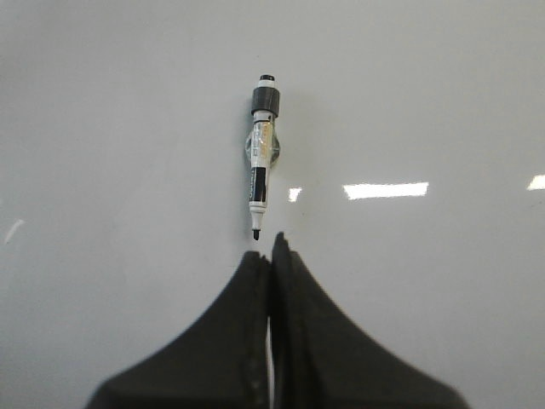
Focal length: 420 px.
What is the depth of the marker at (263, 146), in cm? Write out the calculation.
True span ≈ 11.9 cm
Opposite edges: (262, 217), (265, 75)
Span in pixels = sqrt((265 - 262)^2 + (217 - 75)^2) = 142 px
Depth = focal length * true span / span in pixels = 420 * 11.9 / 142 = 35.2 cm
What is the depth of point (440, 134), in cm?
37.3
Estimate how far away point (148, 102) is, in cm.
37.2
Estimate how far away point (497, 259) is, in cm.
35.7
